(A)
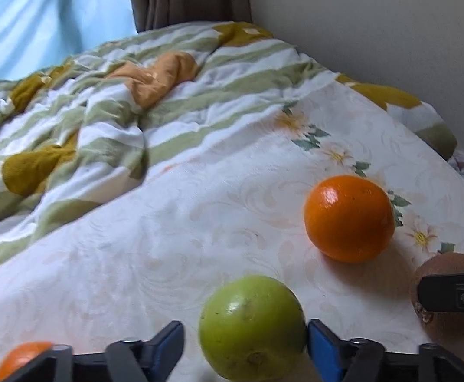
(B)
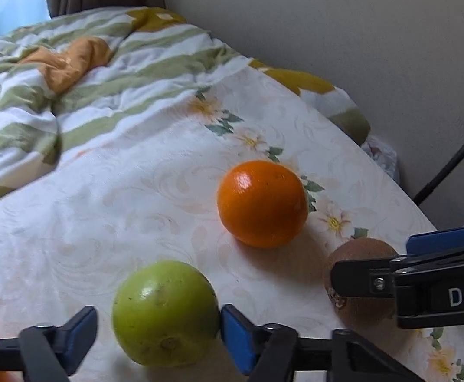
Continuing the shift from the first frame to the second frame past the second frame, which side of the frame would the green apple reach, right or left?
left
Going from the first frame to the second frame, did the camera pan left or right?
right
